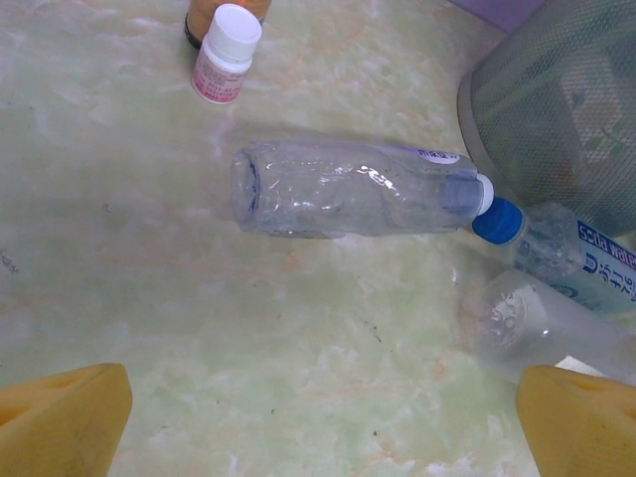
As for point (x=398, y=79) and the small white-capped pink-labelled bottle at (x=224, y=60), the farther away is point (x=398, y=79).
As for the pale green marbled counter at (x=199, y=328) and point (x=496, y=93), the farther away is point (x=496, y=93).
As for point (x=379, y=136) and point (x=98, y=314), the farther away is point (x=379, y=136).
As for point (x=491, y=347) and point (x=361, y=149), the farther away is point (x=491, y=347).
